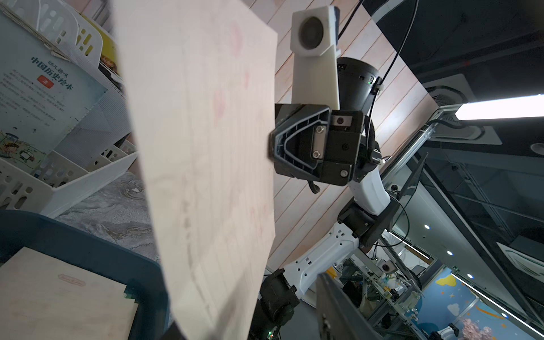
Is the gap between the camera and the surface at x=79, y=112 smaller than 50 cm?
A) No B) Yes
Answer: B
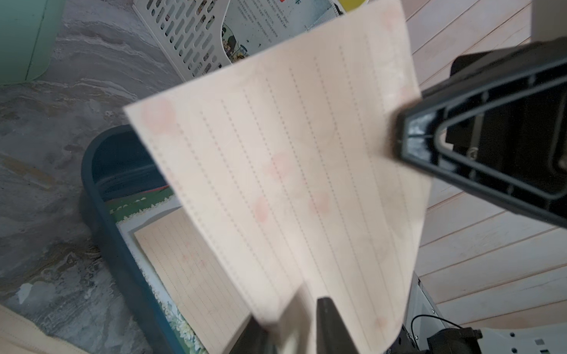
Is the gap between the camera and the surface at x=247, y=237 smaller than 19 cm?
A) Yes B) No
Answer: A
